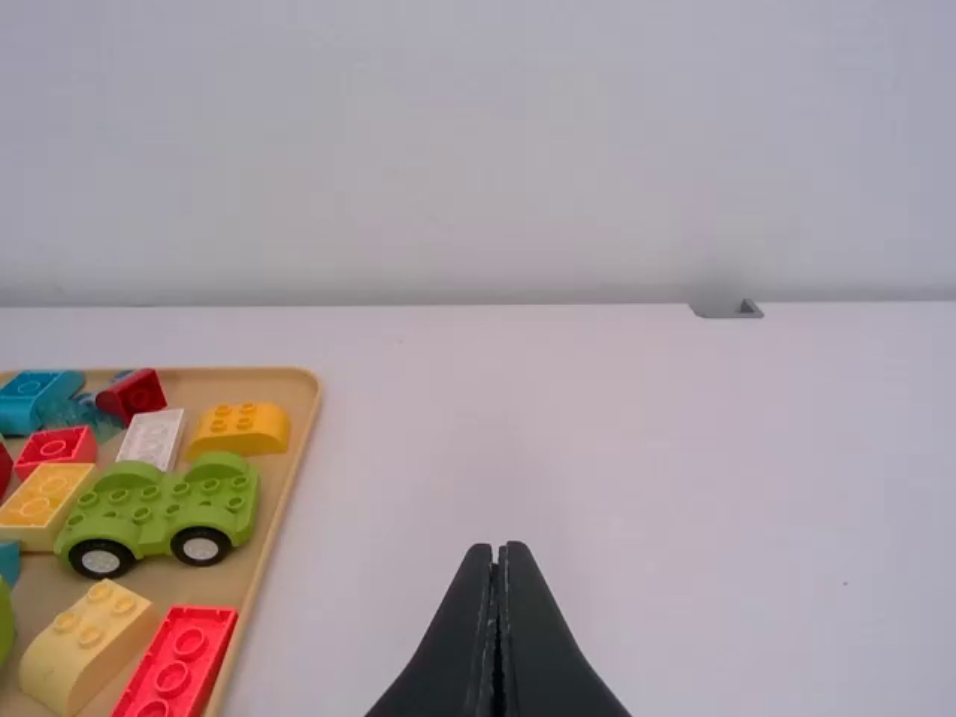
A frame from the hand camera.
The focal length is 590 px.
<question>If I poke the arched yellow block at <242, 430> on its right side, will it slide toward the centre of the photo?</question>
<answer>No.</answer>
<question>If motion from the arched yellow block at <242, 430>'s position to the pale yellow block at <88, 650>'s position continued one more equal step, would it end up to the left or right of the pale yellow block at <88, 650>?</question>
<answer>Left.</answer>
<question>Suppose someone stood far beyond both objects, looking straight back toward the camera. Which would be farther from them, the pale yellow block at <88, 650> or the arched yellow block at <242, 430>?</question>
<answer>The pale yellow block.</answer>
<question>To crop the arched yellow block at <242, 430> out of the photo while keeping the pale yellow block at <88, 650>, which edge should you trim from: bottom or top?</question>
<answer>Top.</answer>
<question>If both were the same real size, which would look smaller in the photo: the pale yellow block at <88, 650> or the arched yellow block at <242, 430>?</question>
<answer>The arched yellow block.</answer>
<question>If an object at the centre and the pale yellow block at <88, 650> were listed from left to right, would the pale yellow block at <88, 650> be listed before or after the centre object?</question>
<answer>Before.</answer>
